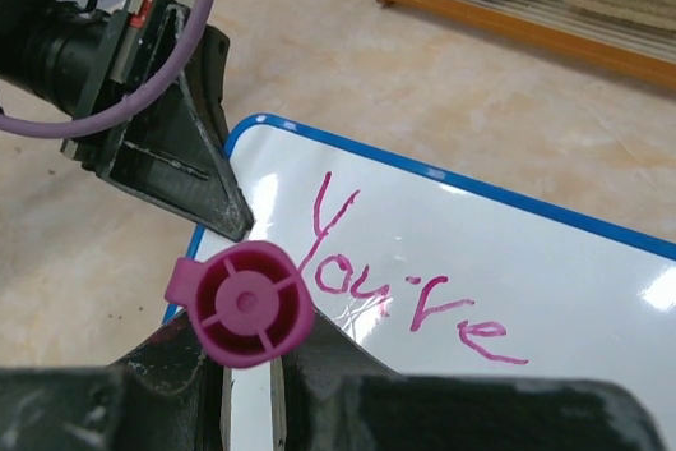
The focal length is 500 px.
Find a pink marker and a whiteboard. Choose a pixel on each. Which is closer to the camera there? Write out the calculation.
Pink marker: pixel (248, 303), depth ≈ 7.4 cm
Whiteboard: pixel (457, 275), depth ≈ 20.7 cm
Depths: 7.4 < 20.7
Closer: pink marker
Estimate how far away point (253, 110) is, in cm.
46.8
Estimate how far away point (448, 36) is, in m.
0.48
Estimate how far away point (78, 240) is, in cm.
41.0
